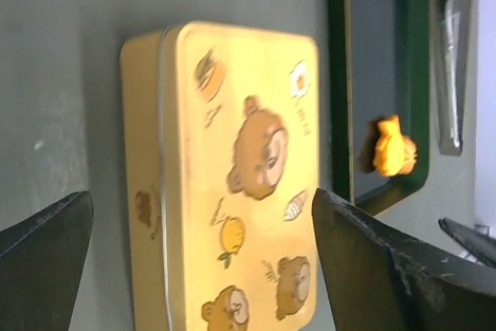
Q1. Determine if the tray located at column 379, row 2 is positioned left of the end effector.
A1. nope

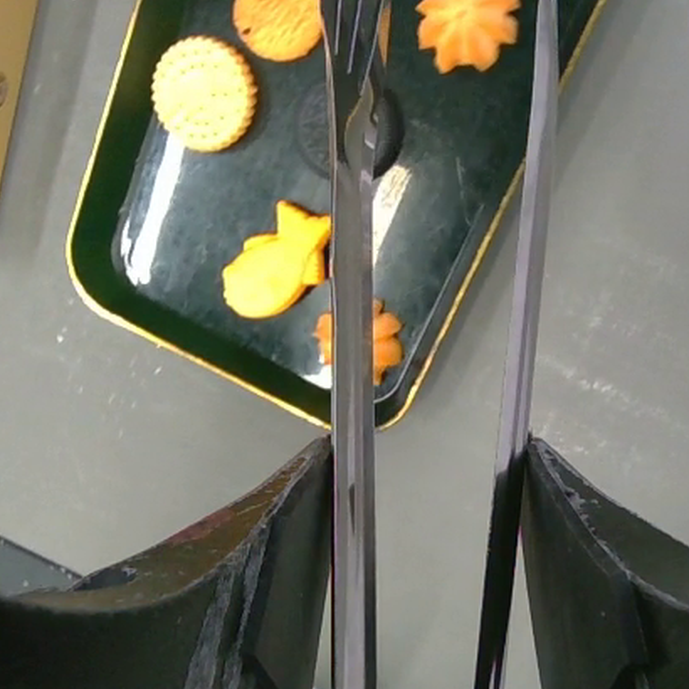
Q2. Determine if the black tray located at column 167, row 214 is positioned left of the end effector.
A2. yep

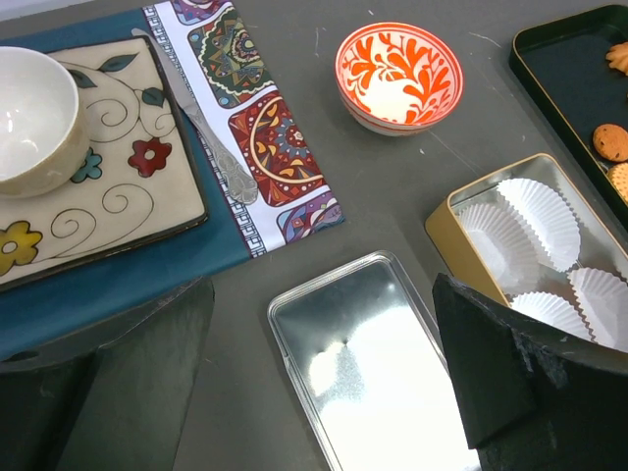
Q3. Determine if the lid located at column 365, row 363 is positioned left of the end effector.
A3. nope

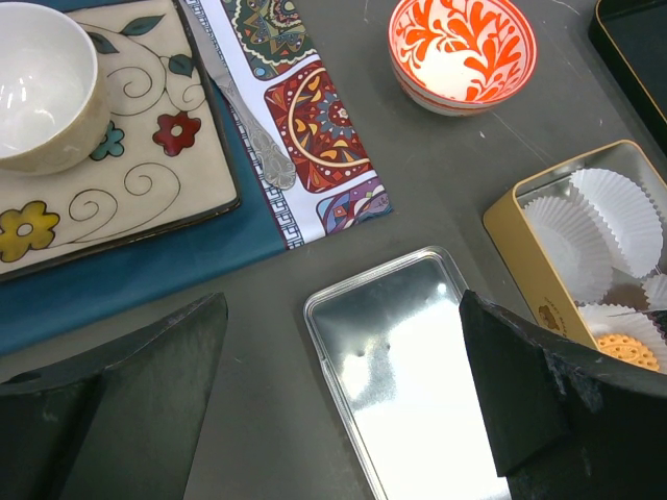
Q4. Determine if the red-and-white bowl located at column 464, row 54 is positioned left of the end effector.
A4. nope

